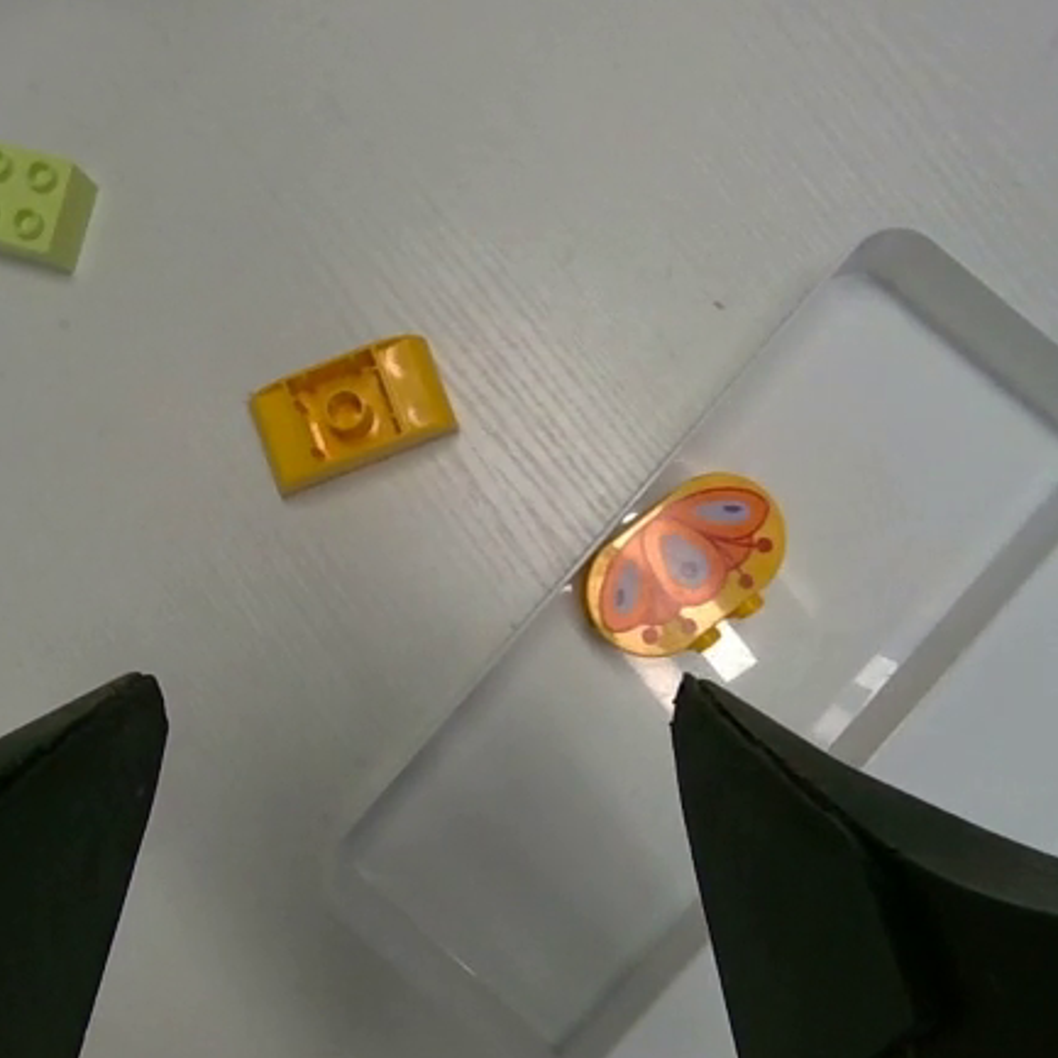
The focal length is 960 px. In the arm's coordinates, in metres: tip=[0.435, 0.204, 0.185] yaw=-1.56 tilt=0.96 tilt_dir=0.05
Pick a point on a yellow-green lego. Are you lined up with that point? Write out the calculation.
Yellow-green lego: pixel (30, 199)
Where the gripper would land if lowered vertically: (463, 678)
Gap right in the picture ≈ -0.142 m
Gap up in the picture ≈ 0.154 m
Picture right, in the arm's axes = (cos(yaw), sin(yaw)) = (cos(-1.56), sin(-1.56)) = (0.011, -1.000)
Picture up, in the arm's axes = (-sin(yaw), cos(yaw)) = (1.000, 0.011)
Move = gap right × picture right + gap up × picture up = -0.142 × (0.011, -1.000) + 0.154 × (1.000, 0.011) = (0.152, 0.144) m
Target = tip + move = (0.435, 0.204) + (0.152, 0.144) = (0.587, 0.348) m
Length of the move = √(0.152² + 0.144²) = 0.209 m
Lined up (within 0.02 m)? 0.209 ≥ 0.02, so no
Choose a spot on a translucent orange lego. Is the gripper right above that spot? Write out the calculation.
Translucent orange lego: pixel (372, 401)
Where the gripper would land if lowered vertically: (463, 678)
Gap right in the picture ≈ -0.029 m
Gap up in the picture ≈ 0.087 m
Picture right, in the arm's axes = (cos(yaw), sin(yaw)) = (cos(-1.56), sin(-1.56)) = (0.011, -1.000)
Picture up, in the arm's axes = (-sin(yaw), cos(yaw)) = (1.000, 0.011)
Move = gap right × picture right + gap up × picture up = -0.029 × (0.011, -1.000) + 0.087 × (1.000, 0.011) = (0.087, 0.030) m
Target = tip + move = (0.435, 0.204) + (0.087, 0.030) = (0.522, 0.234) m
Length of the move = √(0.087² + 0.030²) = 0.092 m
Lined up (within 0.02 m)? 0.092 ≥ 0.02, so no
